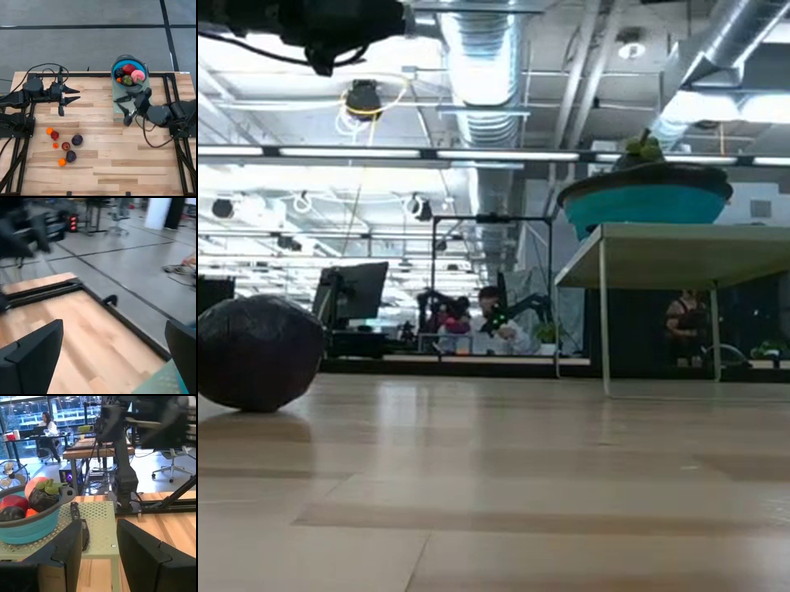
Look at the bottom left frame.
[INFO] in-plane offset from the tool axis to the bowl located at column 19, row 526: left by 13.3 cm, down by 11.0 cm
[INFO] the bowl located at column 19, row 526 observed depth: 32.5 cm
